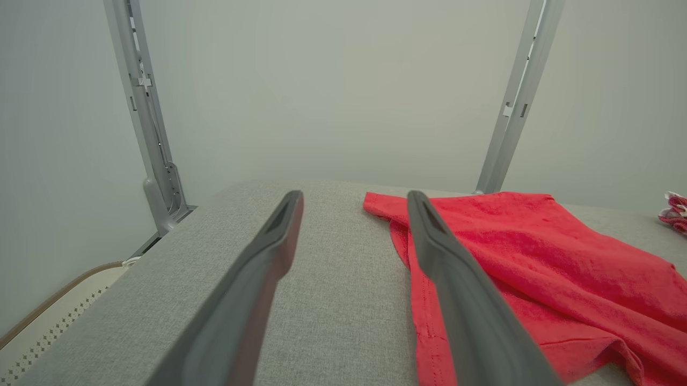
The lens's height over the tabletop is 0.221 m.
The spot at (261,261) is 0.168 m above the tabletop.
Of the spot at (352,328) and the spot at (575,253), the spot at (352,328) is lower.
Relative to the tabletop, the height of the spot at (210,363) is 0.165 m.
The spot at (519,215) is 0.018 m above the tabletop.
